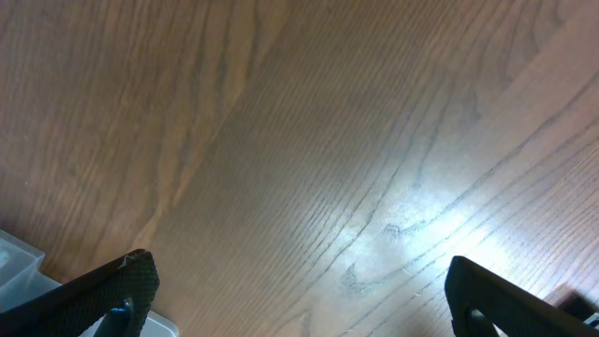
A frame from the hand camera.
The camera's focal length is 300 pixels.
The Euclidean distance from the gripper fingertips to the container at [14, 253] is 37 centimeters.
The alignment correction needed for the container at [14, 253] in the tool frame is 30 centimeters left and 14 centimeters down.
